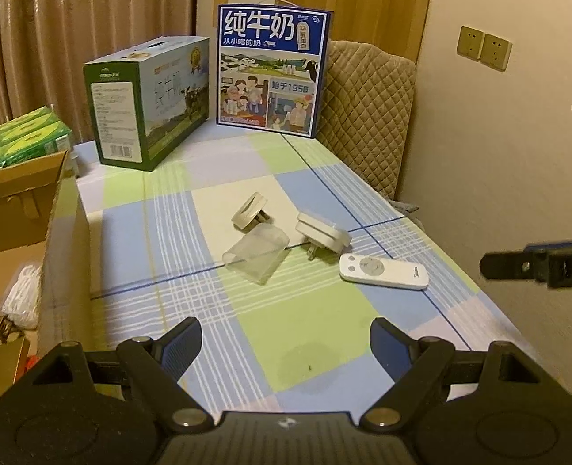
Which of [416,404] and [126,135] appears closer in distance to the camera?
[416,404]

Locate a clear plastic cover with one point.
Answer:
[257, 252]

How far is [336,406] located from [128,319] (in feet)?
0.757

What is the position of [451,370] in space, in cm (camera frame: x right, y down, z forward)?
(4.9, 4.1, 8.3)

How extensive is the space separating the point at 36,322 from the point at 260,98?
1.896 ft

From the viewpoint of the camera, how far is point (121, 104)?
18.22 inches

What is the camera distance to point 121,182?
51.1 centimetres

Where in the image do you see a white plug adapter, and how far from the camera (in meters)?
(321, 234), 0.386 meters

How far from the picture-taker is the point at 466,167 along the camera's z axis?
2.770ft

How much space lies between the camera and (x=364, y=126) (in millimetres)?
856

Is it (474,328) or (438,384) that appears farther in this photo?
(474,328)

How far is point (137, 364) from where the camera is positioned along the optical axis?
3.10 inches

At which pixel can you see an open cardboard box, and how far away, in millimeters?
(8, 244), 354 millimeters

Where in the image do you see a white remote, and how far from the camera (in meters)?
(383, 272), 0.385 meters

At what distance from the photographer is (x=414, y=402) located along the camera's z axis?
63 mm

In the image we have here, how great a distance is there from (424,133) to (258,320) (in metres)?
0.874

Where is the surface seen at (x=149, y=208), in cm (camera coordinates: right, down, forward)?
(-20.3, -3.7, 46.4)

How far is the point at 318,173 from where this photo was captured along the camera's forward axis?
1.896 feet

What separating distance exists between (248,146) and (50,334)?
527 mm

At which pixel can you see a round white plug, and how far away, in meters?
[249, 210], 0.422 meters

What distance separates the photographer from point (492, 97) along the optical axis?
2.296ft

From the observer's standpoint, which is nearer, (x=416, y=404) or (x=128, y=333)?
(x=416, y=404)
